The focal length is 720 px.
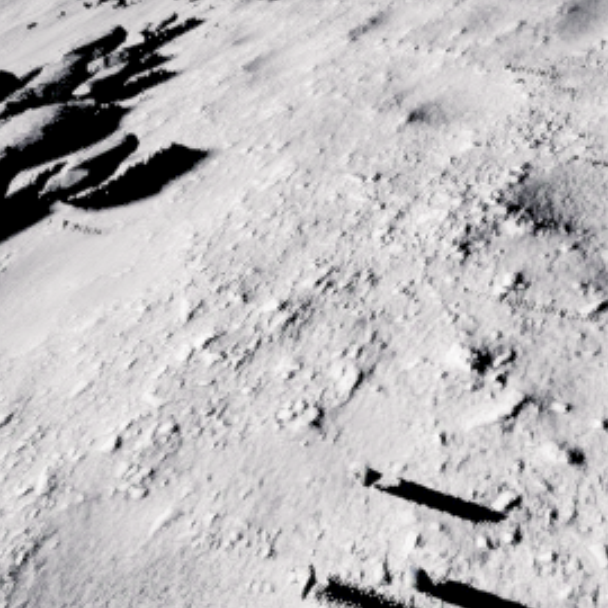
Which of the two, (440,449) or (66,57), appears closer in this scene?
(440,449)

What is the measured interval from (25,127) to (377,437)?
560 cm

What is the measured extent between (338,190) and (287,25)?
4.33 metres

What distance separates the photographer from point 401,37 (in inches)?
207

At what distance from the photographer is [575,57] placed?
3.78 meters

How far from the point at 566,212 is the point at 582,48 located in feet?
5.59

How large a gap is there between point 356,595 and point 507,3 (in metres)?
4.51

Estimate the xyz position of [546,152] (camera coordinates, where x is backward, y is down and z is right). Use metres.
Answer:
(-3.04, -0.65, 1.02)

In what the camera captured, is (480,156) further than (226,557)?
Yes

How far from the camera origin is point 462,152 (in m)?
3.35

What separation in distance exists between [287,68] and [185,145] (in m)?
1.23

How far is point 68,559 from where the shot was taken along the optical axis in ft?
6.86

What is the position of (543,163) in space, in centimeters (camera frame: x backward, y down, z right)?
(-297, -58, 98)

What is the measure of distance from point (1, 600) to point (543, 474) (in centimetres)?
153

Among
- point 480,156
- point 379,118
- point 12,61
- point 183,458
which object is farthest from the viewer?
point 12,61

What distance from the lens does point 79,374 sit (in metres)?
2.97

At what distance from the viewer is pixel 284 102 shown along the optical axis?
502 centimetres

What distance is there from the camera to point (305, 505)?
1.93m

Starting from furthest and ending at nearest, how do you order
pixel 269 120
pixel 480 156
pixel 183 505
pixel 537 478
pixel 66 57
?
1. pixel 66 57
2. pixel 269 120
3. pixel 480 156
4. pixel 183 505
5. pixel 537 478

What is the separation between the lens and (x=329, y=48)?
5.75m

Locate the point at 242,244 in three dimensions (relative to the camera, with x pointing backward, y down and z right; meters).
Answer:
(-3.42, -0.29, -0.30)

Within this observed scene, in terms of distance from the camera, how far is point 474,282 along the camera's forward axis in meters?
2.47

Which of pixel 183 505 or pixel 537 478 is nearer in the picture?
pixel 537 478
